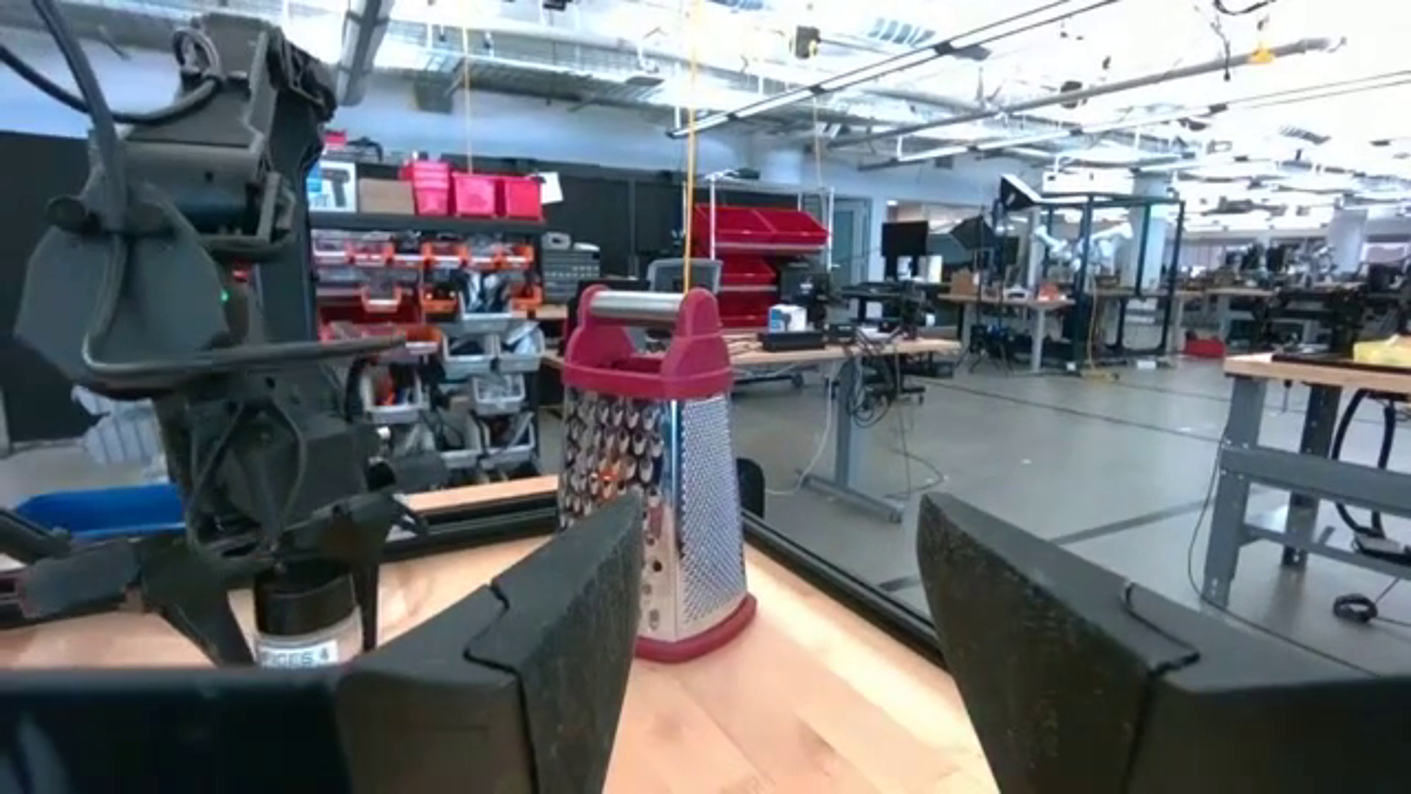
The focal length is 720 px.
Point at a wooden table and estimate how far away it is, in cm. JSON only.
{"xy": [805, 706], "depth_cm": 43.4}
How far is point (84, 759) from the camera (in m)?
0.04
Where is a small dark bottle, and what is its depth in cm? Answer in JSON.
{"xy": [305, 618], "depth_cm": 34.3}
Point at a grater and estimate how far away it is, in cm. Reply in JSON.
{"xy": [655, 473], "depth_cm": 47.3}
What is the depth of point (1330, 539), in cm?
244.4
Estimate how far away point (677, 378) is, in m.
0.46
